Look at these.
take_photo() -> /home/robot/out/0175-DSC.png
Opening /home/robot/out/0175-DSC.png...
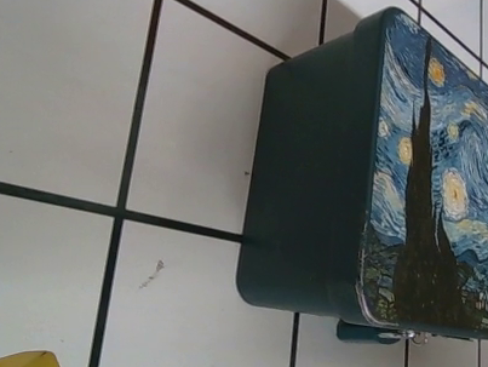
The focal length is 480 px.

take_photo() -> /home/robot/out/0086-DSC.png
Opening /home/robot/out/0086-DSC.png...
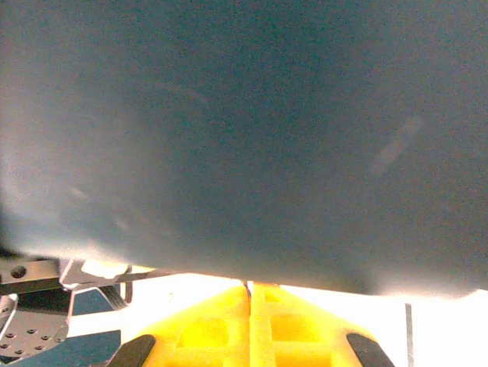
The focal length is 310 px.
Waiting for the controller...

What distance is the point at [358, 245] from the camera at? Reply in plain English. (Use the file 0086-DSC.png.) Seen from the camera, the point at [358, 245] lies at a depth of 2.6 inches.
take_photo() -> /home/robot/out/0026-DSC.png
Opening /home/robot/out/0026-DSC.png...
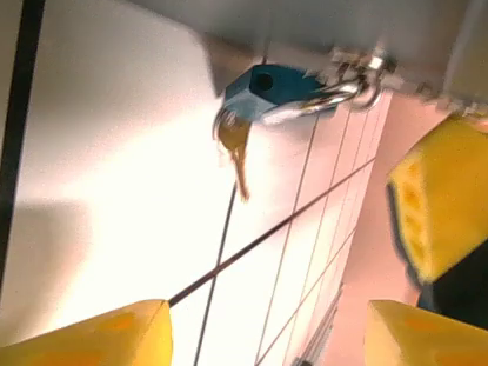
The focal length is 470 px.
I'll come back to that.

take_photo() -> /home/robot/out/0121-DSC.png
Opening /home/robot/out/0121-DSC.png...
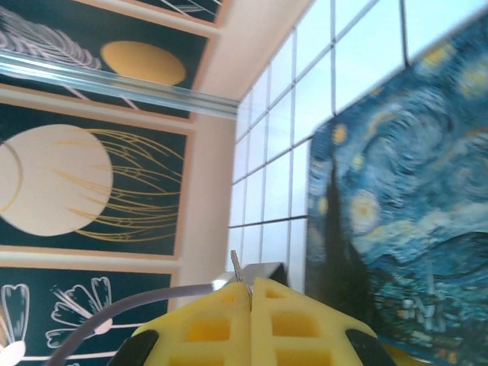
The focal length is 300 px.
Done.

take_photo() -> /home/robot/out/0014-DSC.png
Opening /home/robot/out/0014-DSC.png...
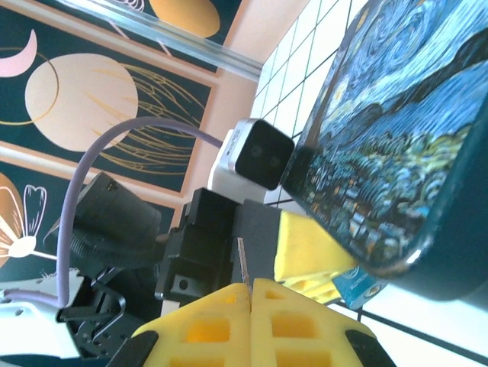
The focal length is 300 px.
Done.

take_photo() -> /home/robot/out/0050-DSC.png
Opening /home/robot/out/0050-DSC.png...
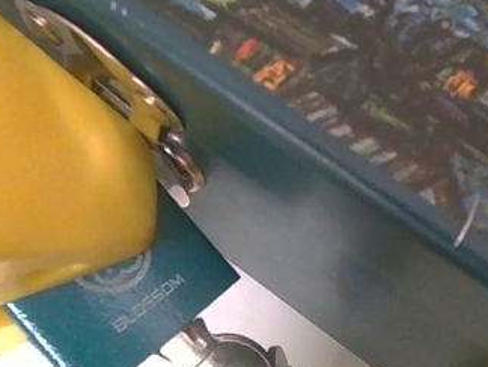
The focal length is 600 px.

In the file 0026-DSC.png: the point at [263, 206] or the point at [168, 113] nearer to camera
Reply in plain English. Of the point at [263, 206] and the point at [168, 113], nearest the camera position is the point at [168, 113].
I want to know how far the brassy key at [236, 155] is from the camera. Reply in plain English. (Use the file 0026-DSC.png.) The camera's distance to the brassy key at [236, 155] comes out to 6.3 inches.
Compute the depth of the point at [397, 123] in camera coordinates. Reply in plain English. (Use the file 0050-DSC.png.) The point at [397, 123] is at a depth of 2.2 inches.
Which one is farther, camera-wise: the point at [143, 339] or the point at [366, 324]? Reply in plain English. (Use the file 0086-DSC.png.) Between the point at [366, 324] and the point at [143, 339], the one that lies farther from the camera is the point at [366, 324].
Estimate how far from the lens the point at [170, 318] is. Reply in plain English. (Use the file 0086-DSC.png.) The distance between the lens and the point at [170, 318] is 2.7 inches.
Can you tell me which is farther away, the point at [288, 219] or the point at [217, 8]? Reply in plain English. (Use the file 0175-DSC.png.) Between the point at [288, 219] and the point at [217, 8], the object deeper in the scene is the point at [217, 8].
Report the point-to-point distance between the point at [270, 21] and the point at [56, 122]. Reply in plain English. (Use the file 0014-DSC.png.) From the point at [270, 21] to the point at [56, 122] it is 21.8 inches.
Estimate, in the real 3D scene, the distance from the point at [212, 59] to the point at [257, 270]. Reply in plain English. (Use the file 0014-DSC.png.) The point at [212, 59] and the point at [257, 270] sit about 31.2 inches from each other.
